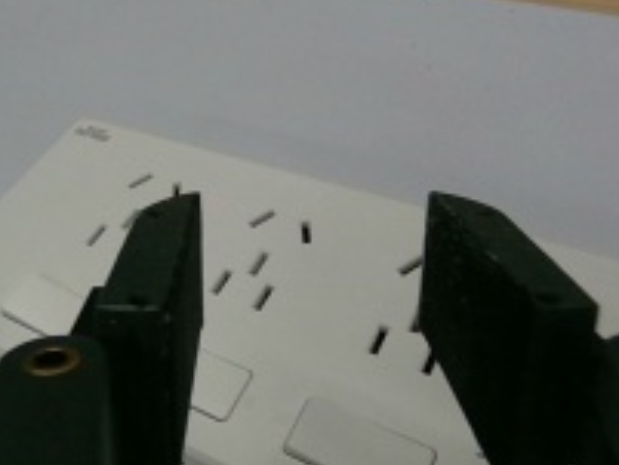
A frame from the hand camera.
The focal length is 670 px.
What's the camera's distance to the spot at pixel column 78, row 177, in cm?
About 20.8 cm from the camera.
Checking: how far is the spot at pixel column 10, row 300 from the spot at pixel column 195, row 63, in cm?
Estimated: 14.5 cm.
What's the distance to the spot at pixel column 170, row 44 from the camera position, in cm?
Roughly 29.6 cm from the viewpoint.
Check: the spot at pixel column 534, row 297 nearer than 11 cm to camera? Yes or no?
Yes
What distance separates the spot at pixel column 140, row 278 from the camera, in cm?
Its depth is about 7.8 cm.
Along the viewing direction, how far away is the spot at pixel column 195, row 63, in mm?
285 mm.
